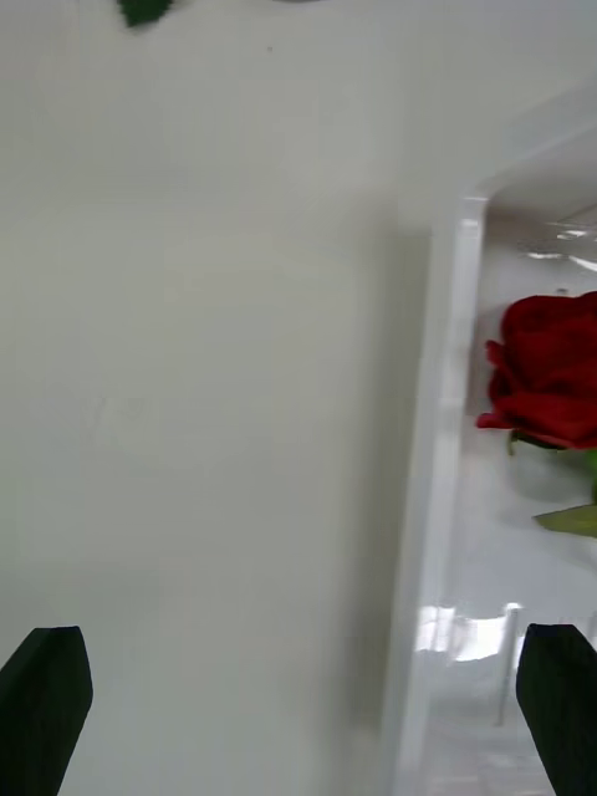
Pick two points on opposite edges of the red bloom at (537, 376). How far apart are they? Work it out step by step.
True size ≈ 6.4 cm
Edges: (537, 296), (537, 438)
Size in pixels = 438 - 296 = 142 px
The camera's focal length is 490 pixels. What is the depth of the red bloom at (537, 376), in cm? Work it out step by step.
Depth = focal length · true size / size in pixels = 490 · 6.4 / 142 = 22.1 cm
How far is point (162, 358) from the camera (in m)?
0.24
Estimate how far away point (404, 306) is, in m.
0.25
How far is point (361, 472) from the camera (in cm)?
26.1
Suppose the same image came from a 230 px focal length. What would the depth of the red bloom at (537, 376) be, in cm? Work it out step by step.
Depth = focal length · true size / size in pixels = 230 · 6.4 / 142 = 10.4 cm
